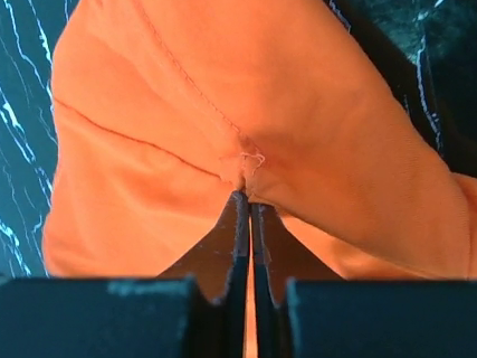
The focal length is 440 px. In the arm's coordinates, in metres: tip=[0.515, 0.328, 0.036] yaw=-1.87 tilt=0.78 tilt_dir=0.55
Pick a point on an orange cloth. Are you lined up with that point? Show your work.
Orange cloth: at (208, 75)
Going straight down, the gripper lands at: (282, 182)
Error right in the image ≈ -0.023 m
Error up in the image ≈ 0.039 m
Image right, in the arm's axes = (cos(yaw), sin(yaw)) = (cos(-1.87), sin(-1.87)) = (-0.295, -0.956)
Image up, in the arm's axes = (-sin(yaw), cos(yaw)) = (0.956, -0.295)
Move = error right · image right + error up · image up = -0.023 · (-0.295, -0.956) + 0.039 · (0.956, -0.295) = (0.044, 0.010) m
Goal = tip + move = (0.515, 0.328) + (0.044, 0.010) = (0.559, 0.338) m
Distance to move = √(0.044² + 0.010²) = 0.045 m
Lined up (within 0.02 m)? 0.045 ≥ 0.02, so no
